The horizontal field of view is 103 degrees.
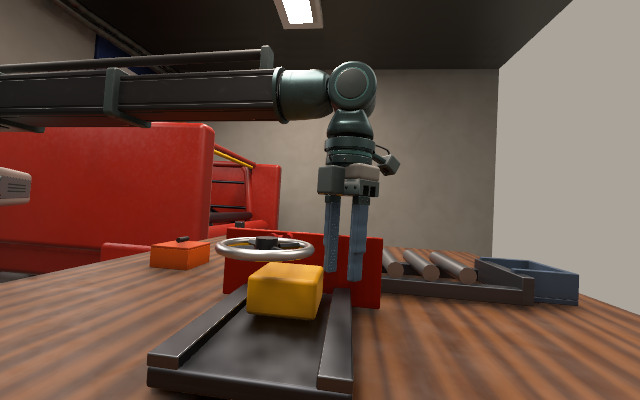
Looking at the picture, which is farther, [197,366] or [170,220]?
[170,220]

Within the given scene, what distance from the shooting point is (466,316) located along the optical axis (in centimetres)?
43.3

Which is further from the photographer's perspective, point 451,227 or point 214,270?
point 451,227

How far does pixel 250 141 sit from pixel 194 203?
334.2cm

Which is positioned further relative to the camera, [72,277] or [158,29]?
[158,29]

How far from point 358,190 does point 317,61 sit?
4770 mm

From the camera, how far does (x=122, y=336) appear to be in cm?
31.1

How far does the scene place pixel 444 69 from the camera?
4443mm

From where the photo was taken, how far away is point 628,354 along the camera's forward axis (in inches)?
13.27

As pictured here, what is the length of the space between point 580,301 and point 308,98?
2.335 ft

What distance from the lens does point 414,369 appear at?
279 mm

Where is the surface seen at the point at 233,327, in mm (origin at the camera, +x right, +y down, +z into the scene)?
(-102, 151, 300)

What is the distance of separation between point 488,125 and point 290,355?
17.068 ft

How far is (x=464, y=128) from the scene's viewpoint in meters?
4.372

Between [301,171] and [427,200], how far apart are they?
7.477ft

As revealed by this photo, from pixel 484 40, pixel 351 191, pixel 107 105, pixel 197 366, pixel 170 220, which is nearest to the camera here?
pixel 197 366

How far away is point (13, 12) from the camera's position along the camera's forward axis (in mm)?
2763

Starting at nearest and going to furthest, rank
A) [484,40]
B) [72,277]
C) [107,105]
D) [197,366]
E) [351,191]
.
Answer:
[197,366] → [351,191] → [107,105] → [72,277] → [484,40]

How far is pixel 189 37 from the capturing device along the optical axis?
397.3 centimetres

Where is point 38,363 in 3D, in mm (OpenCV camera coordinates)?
(-281, 163, 253)

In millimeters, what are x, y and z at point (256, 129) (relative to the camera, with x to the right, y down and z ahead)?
(-1197, -1329, 4790)

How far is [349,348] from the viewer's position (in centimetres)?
24.7

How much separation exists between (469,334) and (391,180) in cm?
427.6
